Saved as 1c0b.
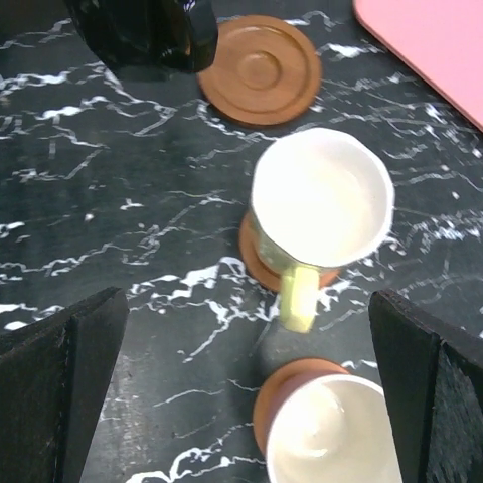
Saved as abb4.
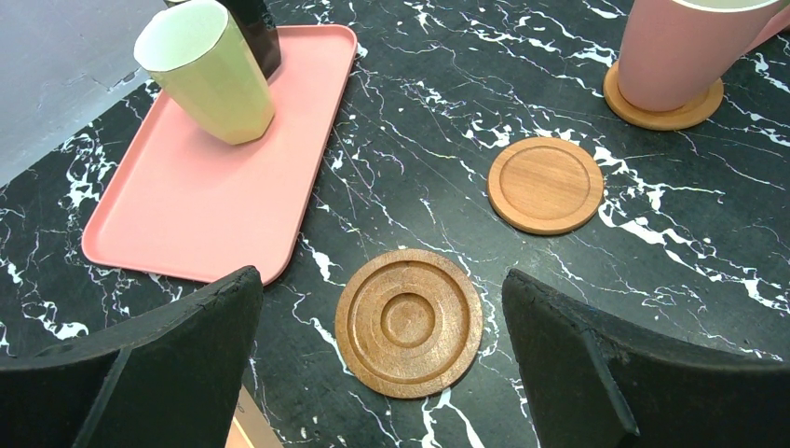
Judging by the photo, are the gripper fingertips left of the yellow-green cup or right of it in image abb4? right
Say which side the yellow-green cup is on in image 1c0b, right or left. right
